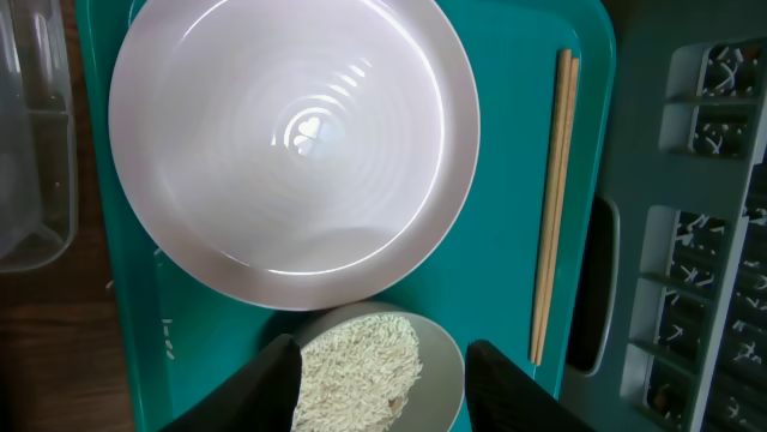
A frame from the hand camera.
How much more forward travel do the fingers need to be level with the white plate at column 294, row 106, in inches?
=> Approx. 5.6 in.
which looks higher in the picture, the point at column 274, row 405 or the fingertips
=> The fingertips.
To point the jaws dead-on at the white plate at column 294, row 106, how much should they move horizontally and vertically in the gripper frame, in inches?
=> Left: 1.9 in / up: 1.3 in.
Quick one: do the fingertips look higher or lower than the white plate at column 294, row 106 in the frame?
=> Lower.
